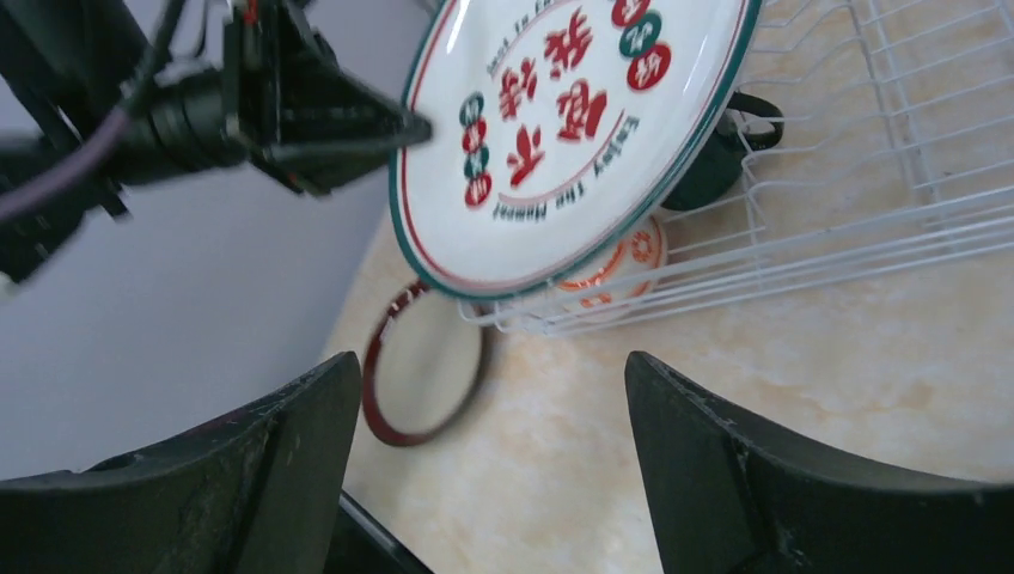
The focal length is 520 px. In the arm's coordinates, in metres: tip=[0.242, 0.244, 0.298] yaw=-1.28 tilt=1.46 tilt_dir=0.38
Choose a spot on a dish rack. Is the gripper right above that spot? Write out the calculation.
Dish rack: pixel (878, 196)
Where the gripper would land: (766, 499)
Error right in the picture ≈ 0.128 m
Error up in the picture ≈ 0.187 m
Picture right, in the arm's axes = (cos(yaw), sin(yaw)) = (cos(-1.28), sin(-1.28)) = (0.287, -0.958)
Picture up, in the arm's axes = (-sin(yaw), cos(yaw)) = (0.958, 0.287)
Move = error right · picture right + error up · picture up = 0.128 · (0.287, -0.958) + 0.187 · (0.958, 0.287) = (0.216, -0.069) m
Goal = tip + move = (0.242, 0.244) + (0.216, -0.069) = (0.458, 0.175) m
Length of the move = √(0.216² + (-0.069)²) = 0.227 m
Lined up (within 0.02 m)? 0.227 ≥ 0.02, so no
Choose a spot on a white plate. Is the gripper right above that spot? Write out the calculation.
White plate: pixel (508, 212)
Where the gripper would land: (766, 499)
Error right in the picture ≈ -0.018 m
Error up in the picture ≈ 0.086 m
Picture right, in the arm's axes = (cos(yaw), sin(yaw)) = (cos(-1.28), sin(-1.28)) = (0.287, -0.958)
Picture up, in the arm's axes = (-sin(yaw), cos(yaw)) = (0.958, 0.287)
Move = error right · picture right + error up · picture up = -0.018 · (0.287, -0.958) + 0.086 · (0.958, 0.287) = (0.077, 0.042) m
Goal = tip + move = (0.242, 0.244) + (0.077, 0.042) = (0.319, 0.286) m
Length of the move = √(0.077² + 0.042²) = 0.088 m
Lined up (within 0.02 m)? 0.088 ≥ 0.02, so no
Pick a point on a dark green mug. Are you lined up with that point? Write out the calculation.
Dark green mug: pixel (713, 173)
Where the gripper would land: (766, 499)
Error right in the picture ≈ 0.034 m, after correcting for the viewing angle (in raw pixels, the point is left of the landing spot)
Error up in the picture ≈ 0.227 m
Picture right, in the arm's axes = (cos(yaw), sin(yaw)) = (cos(-1.28), sin(-1.28)) = (0.287, -0.958)
Picture up, in the arm's axes = (-sin(yaw), cos(yaw)) = (0.958, 0.287)
Move = error right · picture right + error up · picture up = 0.034 · (0.287, -0.958) + 0.227 · (0.958, 0.287) = (0.227, 0.033) m
Goal = tip + move = (0.242, 0.244) + (0.227, 0.033) = (0.469, 0.277) m
Length of the move = √(0.227² + 0.033²) = 0.229 m
Lined up (within 0.02 m)? 0.229 ≥ 0.02, so no
